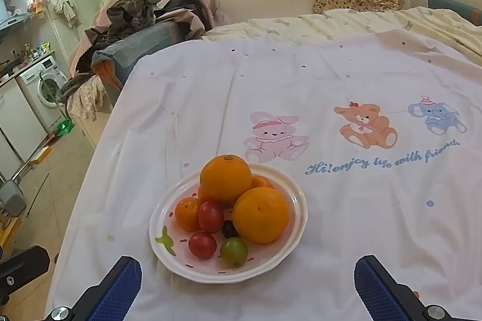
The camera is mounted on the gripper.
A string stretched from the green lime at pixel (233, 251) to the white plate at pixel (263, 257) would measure 0.04 meters.
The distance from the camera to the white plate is 0.29 meters.
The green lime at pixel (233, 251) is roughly 0.03 meters across.
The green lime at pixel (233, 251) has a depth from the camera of 0.28 meters.
